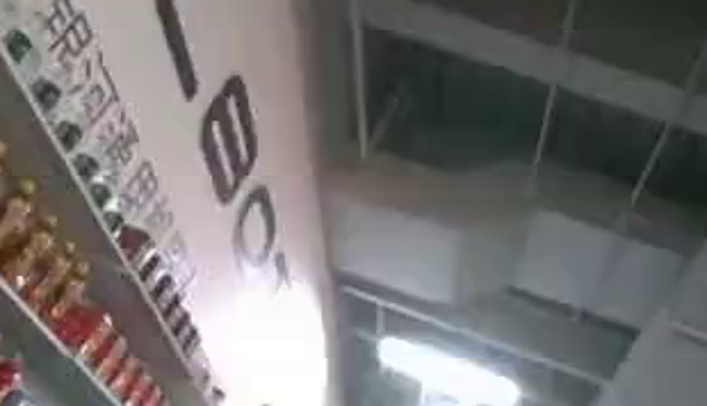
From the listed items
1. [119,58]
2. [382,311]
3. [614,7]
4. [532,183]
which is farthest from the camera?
[382,311]

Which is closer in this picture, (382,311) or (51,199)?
(51,199)

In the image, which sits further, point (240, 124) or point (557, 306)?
point (557, 306)

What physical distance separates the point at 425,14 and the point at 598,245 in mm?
1869

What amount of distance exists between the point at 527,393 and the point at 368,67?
3.386m

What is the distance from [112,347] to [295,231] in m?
2.428

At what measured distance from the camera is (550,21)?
11.635 ft

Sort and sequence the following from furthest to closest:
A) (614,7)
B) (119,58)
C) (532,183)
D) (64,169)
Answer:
(532,183)
(614,7)
(119,58)
(64,169)

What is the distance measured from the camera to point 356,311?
22.425ft

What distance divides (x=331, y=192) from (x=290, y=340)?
4.454ft

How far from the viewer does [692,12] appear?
342.4 centimetres

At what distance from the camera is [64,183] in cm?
202.2

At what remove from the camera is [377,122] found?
5.001m

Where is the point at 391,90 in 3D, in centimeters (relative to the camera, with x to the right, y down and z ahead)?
(26.2, -71.8, 499.7)

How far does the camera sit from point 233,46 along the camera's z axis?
10.998 feet

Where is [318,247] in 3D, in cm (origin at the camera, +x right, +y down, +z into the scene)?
(-24.0, 33.6, 563.1)

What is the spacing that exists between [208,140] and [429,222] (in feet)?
5.880

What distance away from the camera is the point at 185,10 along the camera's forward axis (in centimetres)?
288.0

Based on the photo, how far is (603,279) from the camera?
490.1 cm

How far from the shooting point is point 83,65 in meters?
2.423

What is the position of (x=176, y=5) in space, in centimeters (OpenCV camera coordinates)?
(-60.0, -67.7, 282.0)

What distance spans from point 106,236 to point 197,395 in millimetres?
1515

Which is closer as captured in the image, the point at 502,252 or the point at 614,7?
the point at 614,7
